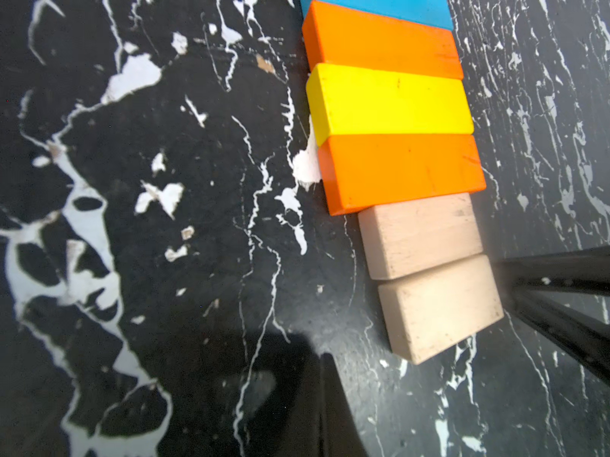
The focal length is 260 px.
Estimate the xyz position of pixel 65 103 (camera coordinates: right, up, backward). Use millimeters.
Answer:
(-77, 38, -87)

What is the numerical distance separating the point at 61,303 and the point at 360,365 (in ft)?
0.338

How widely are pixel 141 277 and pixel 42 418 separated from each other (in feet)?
0.132

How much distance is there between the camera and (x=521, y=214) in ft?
0.521

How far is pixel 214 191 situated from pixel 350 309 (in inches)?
2.79

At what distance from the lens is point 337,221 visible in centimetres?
11.3

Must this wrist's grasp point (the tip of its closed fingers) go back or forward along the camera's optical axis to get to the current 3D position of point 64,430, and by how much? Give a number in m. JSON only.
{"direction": "back", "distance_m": 0.020}

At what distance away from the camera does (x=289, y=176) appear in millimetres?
109

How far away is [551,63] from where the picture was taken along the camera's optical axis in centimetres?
20.6

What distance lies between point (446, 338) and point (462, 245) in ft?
0.132

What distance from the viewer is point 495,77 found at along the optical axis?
0.173 meters

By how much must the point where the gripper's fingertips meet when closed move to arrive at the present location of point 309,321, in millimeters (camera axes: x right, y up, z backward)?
(-4, 14, -6)

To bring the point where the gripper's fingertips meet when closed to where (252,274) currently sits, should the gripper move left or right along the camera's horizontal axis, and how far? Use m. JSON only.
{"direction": "left", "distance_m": 0.026}

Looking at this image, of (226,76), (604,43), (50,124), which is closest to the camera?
(50,124)

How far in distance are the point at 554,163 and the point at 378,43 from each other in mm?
175

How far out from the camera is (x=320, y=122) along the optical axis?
10.6 centimetres

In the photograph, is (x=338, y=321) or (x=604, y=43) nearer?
(x=338, y=321)

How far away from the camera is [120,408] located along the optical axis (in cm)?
8.0

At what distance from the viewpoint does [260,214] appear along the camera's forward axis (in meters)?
0.102

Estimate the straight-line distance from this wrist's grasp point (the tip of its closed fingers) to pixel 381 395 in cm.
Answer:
3.4

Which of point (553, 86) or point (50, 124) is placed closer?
point (50, 124)

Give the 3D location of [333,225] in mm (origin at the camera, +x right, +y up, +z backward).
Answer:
(13, 1, -112)

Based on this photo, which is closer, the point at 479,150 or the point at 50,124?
the point at 50,124

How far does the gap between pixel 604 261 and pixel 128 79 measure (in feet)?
0.631

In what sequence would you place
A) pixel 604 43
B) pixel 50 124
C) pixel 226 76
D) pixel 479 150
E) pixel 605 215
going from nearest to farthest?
pixel 50 124 < pixel 226 76 < pixel 479 150 < pixel 605 215 < pixel 604 43

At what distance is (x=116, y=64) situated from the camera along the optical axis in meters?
0.093

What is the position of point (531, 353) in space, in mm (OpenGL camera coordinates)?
(133, -68, -143)
